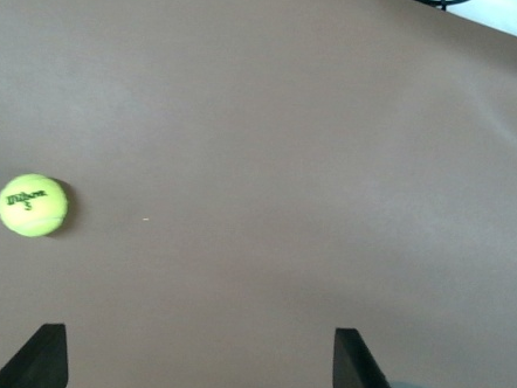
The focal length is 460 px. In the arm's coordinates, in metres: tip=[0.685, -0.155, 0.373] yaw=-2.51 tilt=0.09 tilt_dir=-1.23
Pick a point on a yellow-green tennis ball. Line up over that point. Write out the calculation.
Yellow-green tennis ball: pixel (32, 205)
Going straight down, the gripper lands at: (213, 233)
Offset right in the picture ~ -0.190 m
Offset up in the picture ~ 0.041 m
Picture right, in the arm's axes = (cos(yaw), sin(yaw)) = (cos(-2.51), sin(-2.51)) = (-0.807, -0.590)
Picture up, in the arm's axes = (-sin(yaw), cos(yaw)) = (0.590, -0.807)
Move = offset right * picture right + offset up * picture up = -0.190 * (-0.807, -0.590) + 0.041 * (0.590, -0.807) = (0.178, 0.079) m
Goal = tip + move = (0.685, -0.155) + (0.178, 0.079) = (0.863, -0.076) m
Length of the move = sqrt(0.178**2 + 0.079**2) = 0.195 m
Lined up to begin with (within 0.02 m)? 0.195 >= 0.02, so no
